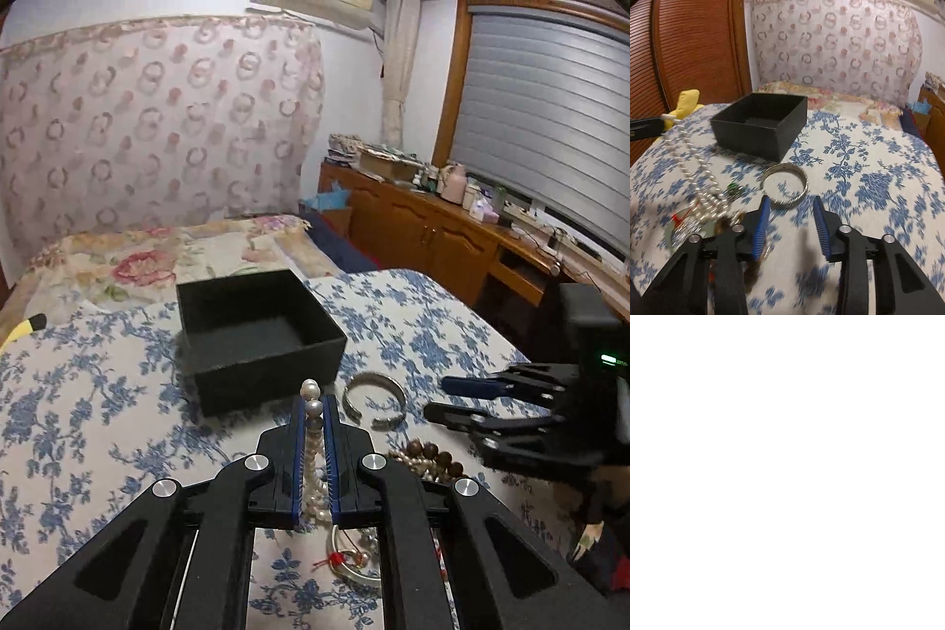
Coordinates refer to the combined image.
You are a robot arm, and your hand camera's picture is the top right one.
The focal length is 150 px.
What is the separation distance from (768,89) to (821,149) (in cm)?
119.9

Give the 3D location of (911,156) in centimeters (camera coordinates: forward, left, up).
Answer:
(20.6, -22.7, 0.4)

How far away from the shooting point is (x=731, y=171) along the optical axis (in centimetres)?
20.7

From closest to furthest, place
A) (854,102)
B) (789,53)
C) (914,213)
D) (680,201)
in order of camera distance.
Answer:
(914,213) < (680,201) < (854,102) < (789,53)

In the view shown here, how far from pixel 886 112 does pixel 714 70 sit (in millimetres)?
1365

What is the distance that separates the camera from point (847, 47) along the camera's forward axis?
4.506 ft

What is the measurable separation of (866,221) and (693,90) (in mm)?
787

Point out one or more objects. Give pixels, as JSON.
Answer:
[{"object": "necklace", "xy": [712, 178]}, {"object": "silver bangle", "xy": [785, 184]}]

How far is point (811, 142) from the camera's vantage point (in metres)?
0.246

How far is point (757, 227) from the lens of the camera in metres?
0.080

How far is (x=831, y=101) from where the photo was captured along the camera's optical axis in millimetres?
1065

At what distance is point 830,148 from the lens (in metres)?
0.233

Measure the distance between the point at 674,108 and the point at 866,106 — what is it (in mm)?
1357

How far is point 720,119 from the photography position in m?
0.240

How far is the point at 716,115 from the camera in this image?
0.746 ft

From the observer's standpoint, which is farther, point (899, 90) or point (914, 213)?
point (899, 90)

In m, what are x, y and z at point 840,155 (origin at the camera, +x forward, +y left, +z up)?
(0.218, -0.080, 0.003)

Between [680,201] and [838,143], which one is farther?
[838,143]
